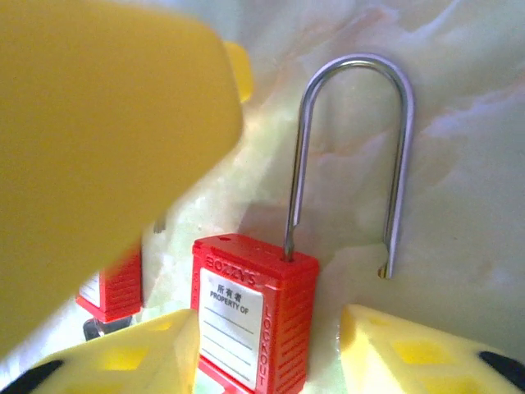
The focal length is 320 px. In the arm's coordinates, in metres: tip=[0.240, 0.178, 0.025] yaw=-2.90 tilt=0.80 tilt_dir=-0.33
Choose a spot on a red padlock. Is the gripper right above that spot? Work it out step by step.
Red padlock: at (255, 321)
Spot straight below the gripper: (270, 322)
Gap right in the image ≈ -0.005 m
Gap up in the image ≈ 0.000 m
Image right, in the arm's axes = (cos(yaw), sin(yaw)) = (cos(-2.90), sin(-2.90)) = (-0.971, -0.239)
Image up, in the arm's axes = (-sin(yaw), cos(yaw)) = (0.239, -0.971)
Move = gap right × image right + gap up × image up = -0.005 × (-0.971, -0.239) + 0.000 × (0.239, -0.971) = (0.005, 0.001) m
Target = tip + move = (0.240, 0.178) + (0.005, 0.001) = (0.245, 0.179) m
Length of the move = √(0.005² + 0.001²) = 0.005 m
Lined up (within 0.02 m)? 0.005 < 0.02, so yes
